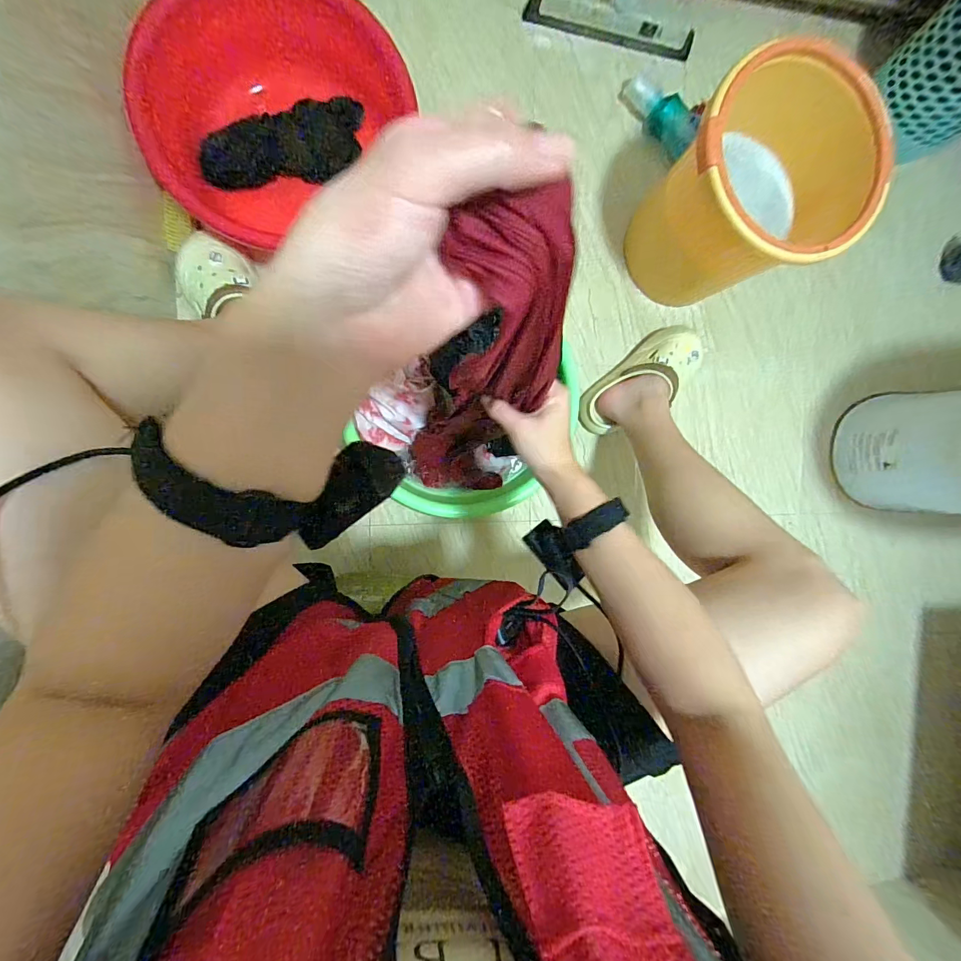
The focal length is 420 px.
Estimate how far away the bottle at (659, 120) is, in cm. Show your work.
Edges: (627, 80), (685, 151)
Physical size: about 16.3 cm
Size in the image = sqrt((685 - 627)^2 + (151 - 80)^2) = 92 px
Depth = focal length * physical size / size in the image = 420 * 16.3 / 92 = 74.4 cm
